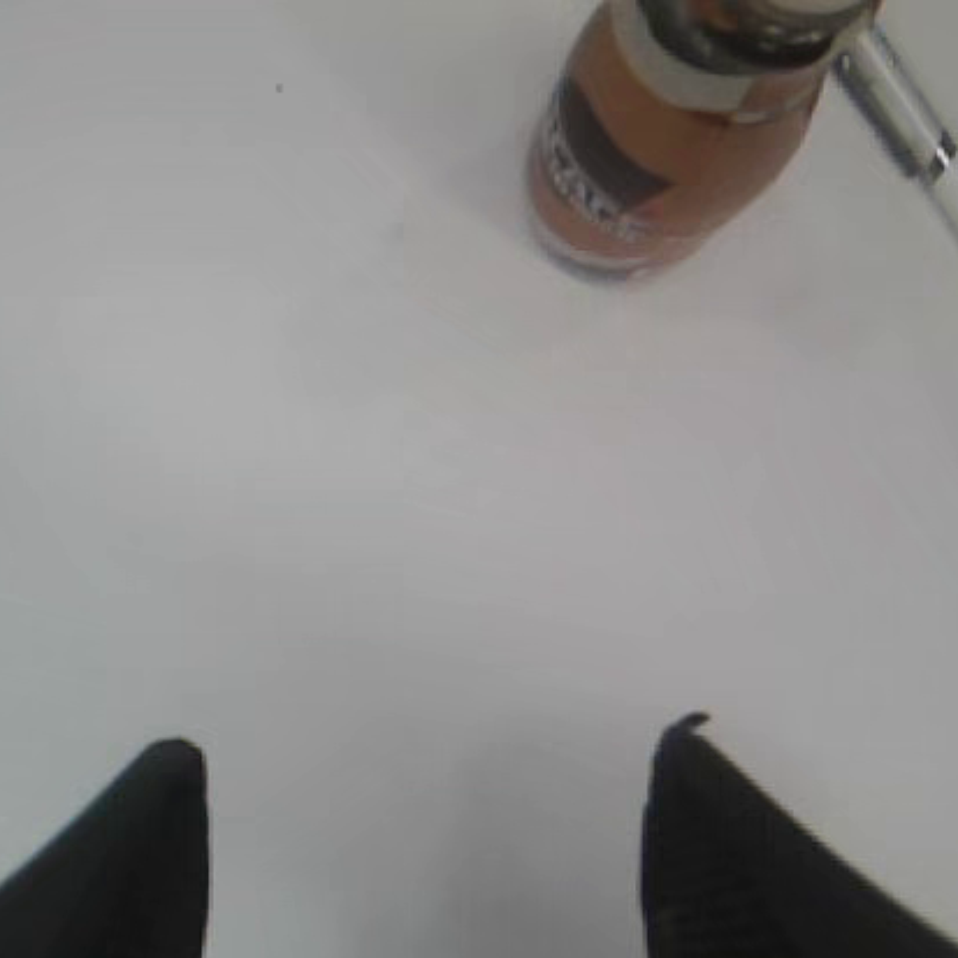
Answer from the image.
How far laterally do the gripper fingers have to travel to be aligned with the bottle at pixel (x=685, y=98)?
Right: 2.1 in
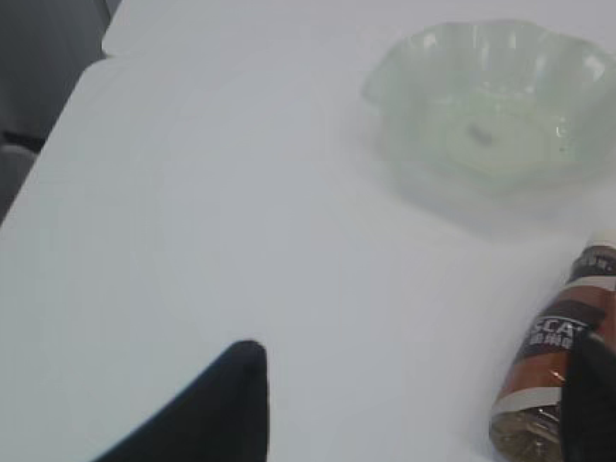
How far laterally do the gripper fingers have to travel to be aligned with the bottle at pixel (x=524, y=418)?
Right: 2.3 in
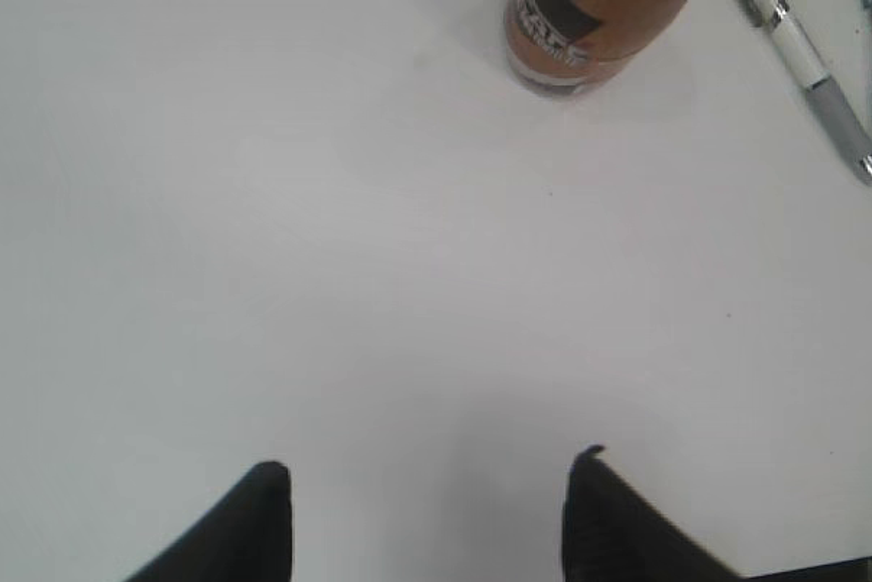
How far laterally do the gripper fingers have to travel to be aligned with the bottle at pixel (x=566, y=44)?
Right: 2.0 in
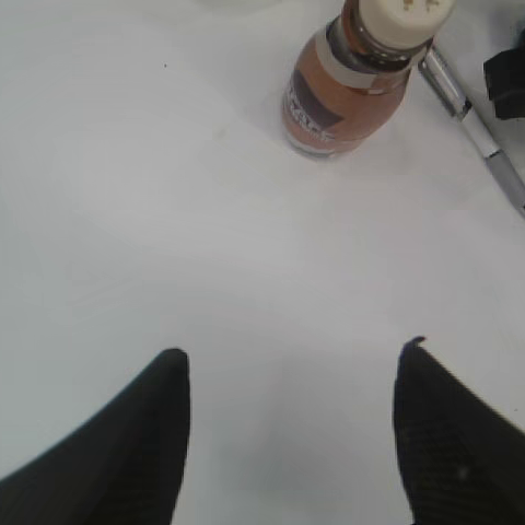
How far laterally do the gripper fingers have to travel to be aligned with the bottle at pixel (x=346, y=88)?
Right: 1.0 in
